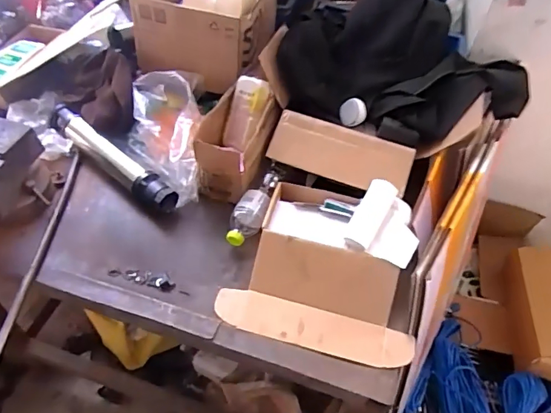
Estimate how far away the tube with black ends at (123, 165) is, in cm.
97.4
